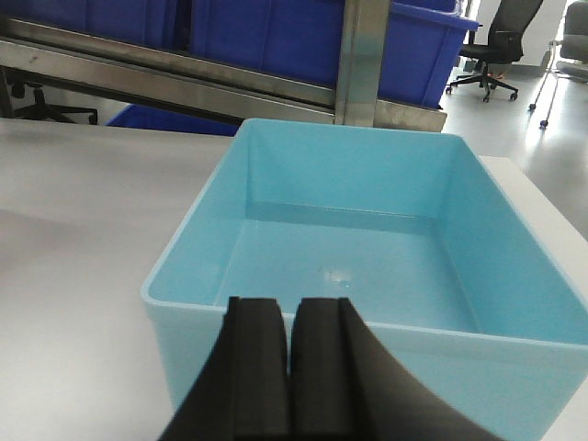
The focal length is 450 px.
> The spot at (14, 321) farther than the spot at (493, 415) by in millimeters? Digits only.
111
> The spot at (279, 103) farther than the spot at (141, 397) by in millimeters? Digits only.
457
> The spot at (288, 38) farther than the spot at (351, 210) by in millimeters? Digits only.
242
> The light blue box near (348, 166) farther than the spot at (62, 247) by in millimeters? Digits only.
76
